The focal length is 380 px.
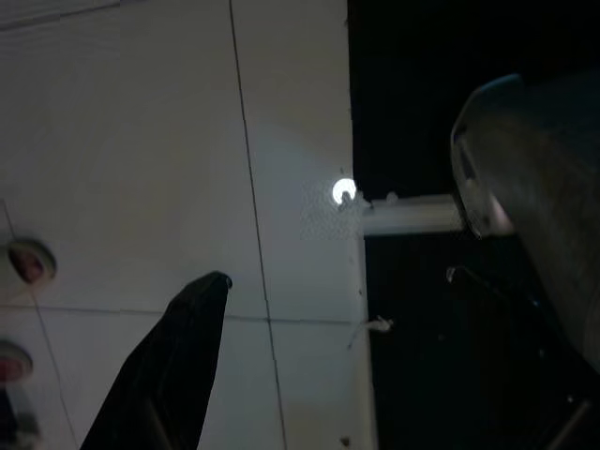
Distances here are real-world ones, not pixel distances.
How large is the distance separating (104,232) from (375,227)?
1.935ft

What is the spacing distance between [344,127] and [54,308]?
2.682 feet

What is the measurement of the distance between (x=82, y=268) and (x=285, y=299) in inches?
19.04

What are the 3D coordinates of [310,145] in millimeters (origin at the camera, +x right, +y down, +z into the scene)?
(14, -140, 680)

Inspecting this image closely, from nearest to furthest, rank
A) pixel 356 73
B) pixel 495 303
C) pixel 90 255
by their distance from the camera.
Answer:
pixel 495 303
pixel 356 73
pixel 90 255

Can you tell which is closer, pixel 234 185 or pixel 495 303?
pixel 495 303

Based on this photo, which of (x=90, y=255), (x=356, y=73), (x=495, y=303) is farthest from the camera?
(x=90, y=255)

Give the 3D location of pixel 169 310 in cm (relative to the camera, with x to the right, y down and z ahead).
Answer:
(-3.0, 1.9, 8.6)

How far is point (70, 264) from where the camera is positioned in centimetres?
88.1

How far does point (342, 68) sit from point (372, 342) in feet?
1.721

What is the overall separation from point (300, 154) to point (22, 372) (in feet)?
3.225

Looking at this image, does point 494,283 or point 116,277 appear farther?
point 116,277

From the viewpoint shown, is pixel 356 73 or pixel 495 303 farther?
pixel 356 73

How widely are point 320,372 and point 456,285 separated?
0.794 meters

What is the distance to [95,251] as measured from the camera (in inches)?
33.84

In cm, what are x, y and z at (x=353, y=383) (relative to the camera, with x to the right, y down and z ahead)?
(11.1, 34.8, 83.2)

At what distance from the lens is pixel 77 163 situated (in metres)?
0.829

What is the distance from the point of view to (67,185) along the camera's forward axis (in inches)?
33.05

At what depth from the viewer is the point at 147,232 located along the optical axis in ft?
2.704

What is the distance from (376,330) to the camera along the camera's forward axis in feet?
2.515

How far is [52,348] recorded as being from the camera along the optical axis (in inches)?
38.18

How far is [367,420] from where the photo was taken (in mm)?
835

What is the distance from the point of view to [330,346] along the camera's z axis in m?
0.815
